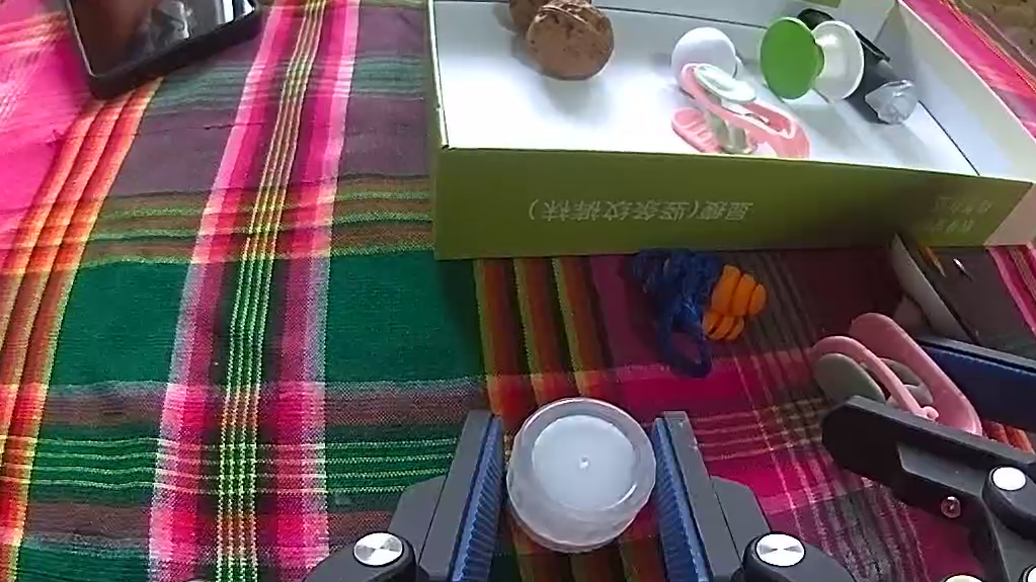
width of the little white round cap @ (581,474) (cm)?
2.7 cm

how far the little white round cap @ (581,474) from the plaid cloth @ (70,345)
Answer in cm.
12.9 cm

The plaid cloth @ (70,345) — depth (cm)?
11.8 cm

